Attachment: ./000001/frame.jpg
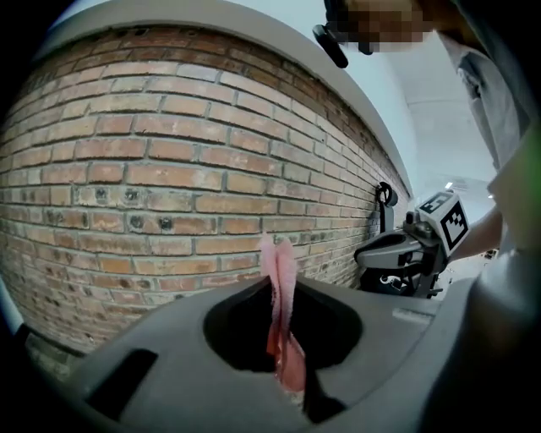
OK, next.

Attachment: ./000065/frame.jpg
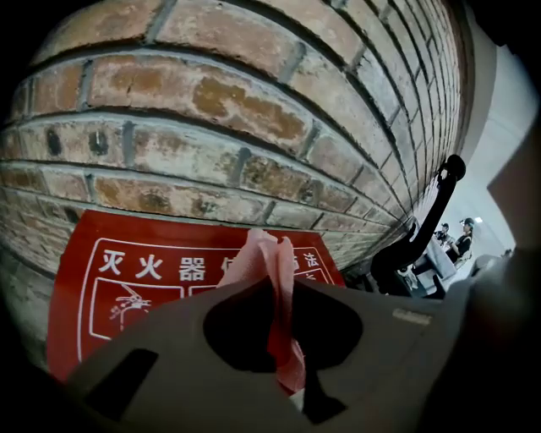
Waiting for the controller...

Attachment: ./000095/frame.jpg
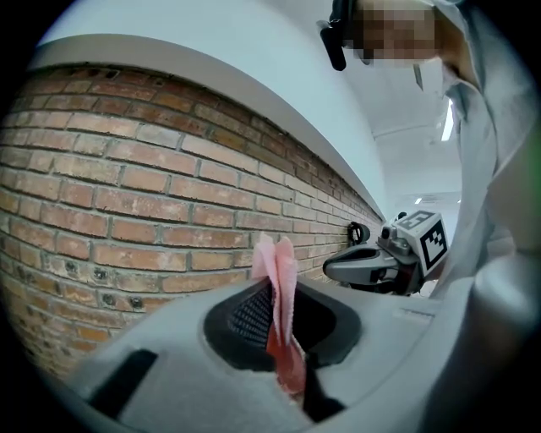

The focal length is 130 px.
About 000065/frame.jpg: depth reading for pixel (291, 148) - 13 centimetres
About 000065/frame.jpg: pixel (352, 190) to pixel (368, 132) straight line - 11 centimetres
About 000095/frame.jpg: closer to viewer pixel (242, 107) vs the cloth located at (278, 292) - The cloth located at (278, 292)
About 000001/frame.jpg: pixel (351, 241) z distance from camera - 73 centimetres
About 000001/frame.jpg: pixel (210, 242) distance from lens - 32 centimetres
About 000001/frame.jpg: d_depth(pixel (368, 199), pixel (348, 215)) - 11 centimetres
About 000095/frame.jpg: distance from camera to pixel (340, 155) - 52 centimetres
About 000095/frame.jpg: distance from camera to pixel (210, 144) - 31 centimetres
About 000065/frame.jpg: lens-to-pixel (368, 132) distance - 14 centimetres
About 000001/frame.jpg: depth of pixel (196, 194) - 28 centimetres
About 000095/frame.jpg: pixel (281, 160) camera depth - 48 centimetres
